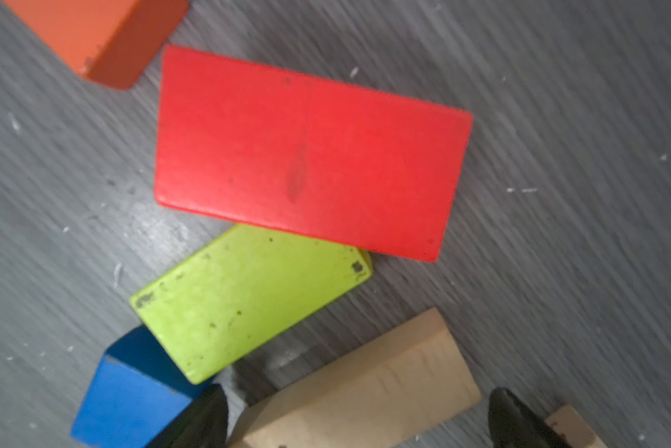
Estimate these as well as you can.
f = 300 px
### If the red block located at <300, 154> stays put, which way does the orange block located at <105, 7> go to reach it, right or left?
right

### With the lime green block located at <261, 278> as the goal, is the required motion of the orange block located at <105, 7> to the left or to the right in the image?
right

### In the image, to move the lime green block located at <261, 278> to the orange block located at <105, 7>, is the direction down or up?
up

